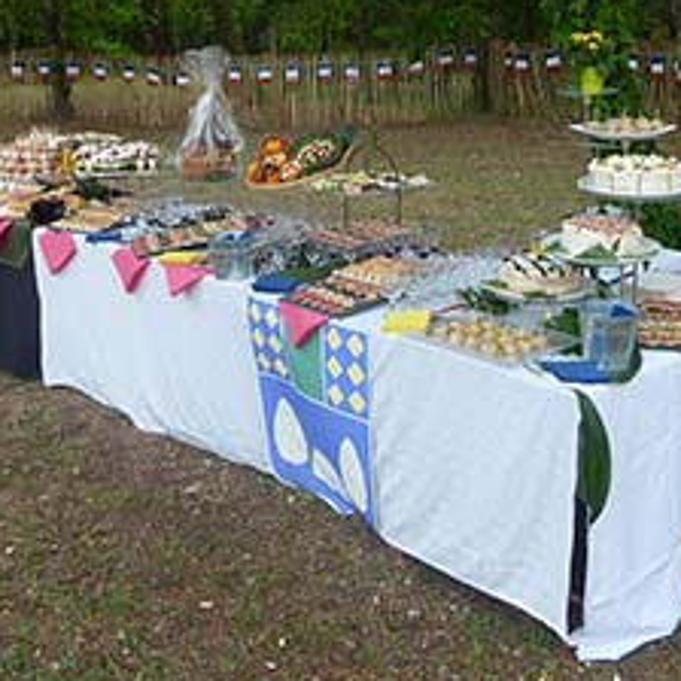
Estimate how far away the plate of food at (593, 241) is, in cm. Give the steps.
Edge pixels: (540, 242), (657, 243)
Actual size ≈ 32.2 cm
Apparent size = √((657 − 540)² + (243 − 242)²) = 117 px
Focal length ≈ 1020 px
Distance from the camera = focal length × actual size ÷ apparent size = 1020 × 32.2 ÷ 117 = 280.7 cm
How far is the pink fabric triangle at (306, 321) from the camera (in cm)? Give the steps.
Edge pixels: (280, 316), (328, 316)
Actual size ≈ 13.9 cm
Apparent size = 328 − 280 = 48 px
Distance from the camera = focal length × actual size ÷ apparent size = 1020 × 13.9 ÷ 48 = 295.4 cm
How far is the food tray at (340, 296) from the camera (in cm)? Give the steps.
Edge pixels: (295, 287), (375, 307)
Actual size ≈ 24.8 cm
Apparent size = √((375 − 295)² + (307 − 287)²) = 82 px
Distance from the camera = focal length × actual size ÷ apparent size = 1020 × 24.8 ÷ 82 = 308.5 cm
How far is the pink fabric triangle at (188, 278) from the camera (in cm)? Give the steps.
Edge pixels: (164, 275), (208, 275)
Actual size ≈ 15.0 cm
Apparent size = 208 − 164 = 44 px
Distance from the camera = focal length × actual size ÷ apparent size = 1020 × 15.0 ÷ 44 = 347.7 cm
